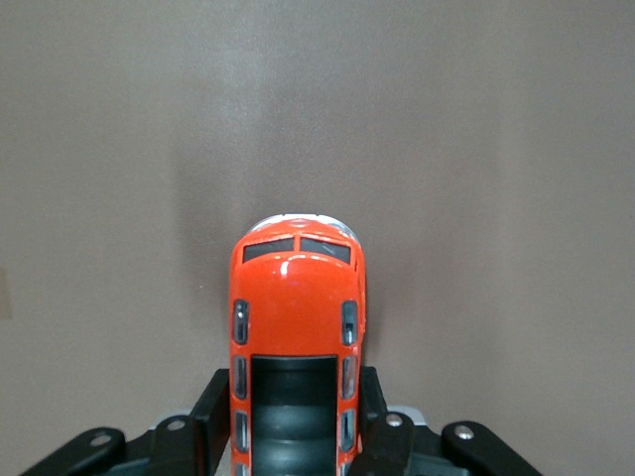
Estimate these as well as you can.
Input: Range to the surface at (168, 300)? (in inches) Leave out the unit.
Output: 6.6
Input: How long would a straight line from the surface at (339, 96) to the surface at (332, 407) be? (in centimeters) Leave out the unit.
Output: 12.2
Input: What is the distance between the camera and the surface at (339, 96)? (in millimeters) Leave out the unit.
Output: 164
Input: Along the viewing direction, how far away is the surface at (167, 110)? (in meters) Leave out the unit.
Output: 0.163
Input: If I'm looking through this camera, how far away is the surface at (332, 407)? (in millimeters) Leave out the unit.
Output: 117
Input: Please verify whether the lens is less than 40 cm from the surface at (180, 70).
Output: Yep
